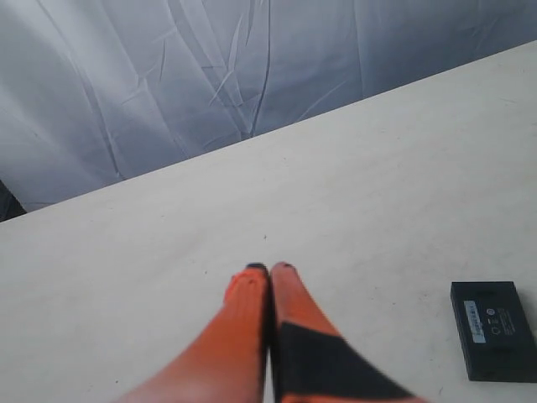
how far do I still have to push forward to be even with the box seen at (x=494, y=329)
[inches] That'd be 7.4 inches.
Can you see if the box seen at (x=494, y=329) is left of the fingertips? No
